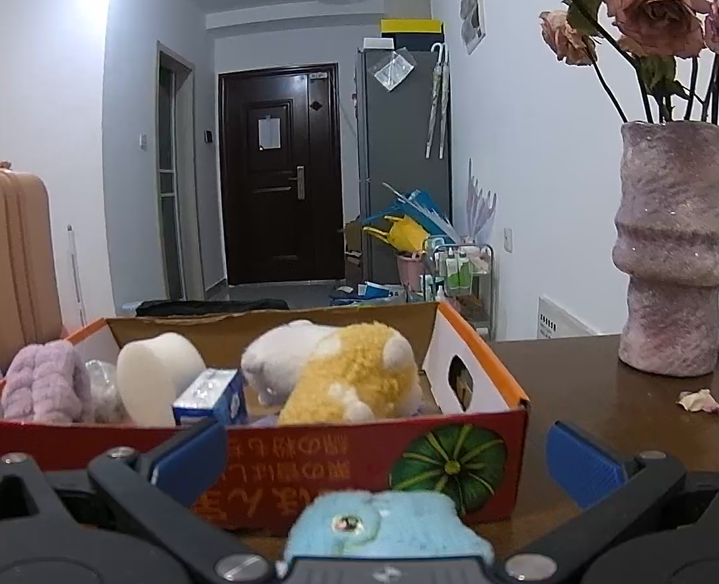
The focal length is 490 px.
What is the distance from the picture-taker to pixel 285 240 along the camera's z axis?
484.8 centimetres

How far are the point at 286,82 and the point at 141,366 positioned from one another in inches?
187.36

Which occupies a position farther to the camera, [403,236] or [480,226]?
[403,236]

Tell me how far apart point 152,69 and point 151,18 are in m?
0.400

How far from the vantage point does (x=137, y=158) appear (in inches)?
115.93

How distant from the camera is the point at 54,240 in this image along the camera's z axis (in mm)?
2544

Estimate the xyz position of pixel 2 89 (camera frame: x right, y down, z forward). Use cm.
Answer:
(-229.8, -130.4, 233.3)

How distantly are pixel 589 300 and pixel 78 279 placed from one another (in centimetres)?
268.8

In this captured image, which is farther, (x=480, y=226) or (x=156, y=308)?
(x=480, y=226)

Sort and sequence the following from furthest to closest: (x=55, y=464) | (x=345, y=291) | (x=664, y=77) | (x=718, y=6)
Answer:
1. (x=345, y=291)
2. (x=664, y=77)
3. (x=718, y=6)
4. (x=55, y=464)

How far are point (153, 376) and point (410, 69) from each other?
2.946 m

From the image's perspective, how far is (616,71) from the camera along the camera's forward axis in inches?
33.79

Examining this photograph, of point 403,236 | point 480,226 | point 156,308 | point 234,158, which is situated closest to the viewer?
point 156,308

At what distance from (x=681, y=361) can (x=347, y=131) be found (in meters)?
4.539

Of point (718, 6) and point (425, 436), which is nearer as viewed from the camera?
point (425, 436)

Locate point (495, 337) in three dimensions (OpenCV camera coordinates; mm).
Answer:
(572, 192, 2010)

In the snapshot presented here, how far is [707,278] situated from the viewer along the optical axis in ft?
1.186

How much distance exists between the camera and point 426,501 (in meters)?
0.215

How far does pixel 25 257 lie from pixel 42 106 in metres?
2.681

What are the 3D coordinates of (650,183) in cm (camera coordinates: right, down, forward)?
(26.3, -10.2, 38.4)

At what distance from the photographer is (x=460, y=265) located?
1897 mm

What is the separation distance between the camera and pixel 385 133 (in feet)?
9.577

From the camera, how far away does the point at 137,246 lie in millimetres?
3001
